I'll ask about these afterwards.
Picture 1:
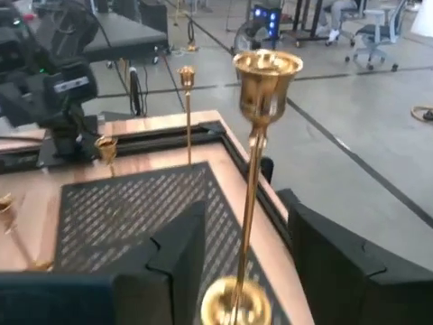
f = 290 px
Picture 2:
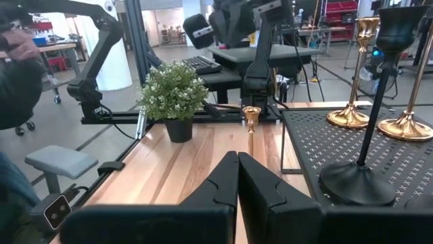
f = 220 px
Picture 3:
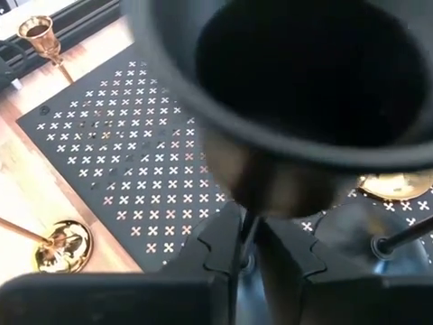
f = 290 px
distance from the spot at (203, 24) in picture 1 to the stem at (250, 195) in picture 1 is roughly 5.03 m
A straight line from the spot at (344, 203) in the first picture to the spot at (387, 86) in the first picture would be 2.13 m long.
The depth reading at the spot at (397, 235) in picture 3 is 0.14 m.
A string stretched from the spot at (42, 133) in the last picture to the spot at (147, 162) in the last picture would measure 0.10 m.
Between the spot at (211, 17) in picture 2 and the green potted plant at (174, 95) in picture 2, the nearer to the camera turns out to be the spot at (211, 17) in picture 2.
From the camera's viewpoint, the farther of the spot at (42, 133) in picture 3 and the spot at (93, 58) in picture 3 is the spot at (93, 58) in picture 3.
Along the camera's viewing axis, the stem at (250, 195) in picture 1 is 0.18 m out.
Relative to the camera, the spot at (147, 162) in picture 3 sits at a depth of 0.22 m.
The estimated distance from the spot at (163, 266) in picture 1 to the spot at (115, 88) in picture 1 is 3.19 m.
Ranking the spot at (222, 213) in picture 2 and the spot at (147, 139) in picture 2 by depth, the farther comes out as the spot at (147, 139) in picture 2.
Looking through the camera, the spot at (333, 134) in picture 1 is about 2.39 m away.
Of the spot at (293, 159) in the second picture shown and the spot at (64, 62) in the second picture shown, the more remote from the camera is the spot at (64, 62) in the second picture shown.
